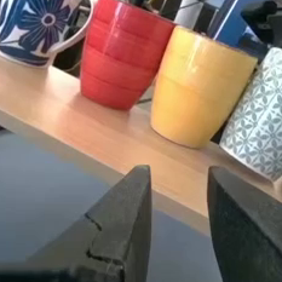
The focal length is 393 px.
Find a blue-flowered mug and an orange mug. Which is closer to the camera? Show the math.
Blue-flowered mug: pixel (35, 10), depth ≈ 41.8 cm
Orange mug: pixel (202, 84), depth ≈ 35.4 cm
Comparison: 35.4 < 41.8
Closer: orange mug
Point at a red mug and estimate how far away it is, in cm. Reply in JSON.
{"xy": [127, 50], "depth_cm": 38.3}
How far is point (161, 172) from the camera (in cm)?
29.8
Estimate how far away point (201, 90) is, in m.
0.356
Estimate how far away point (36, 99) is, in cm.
35.0
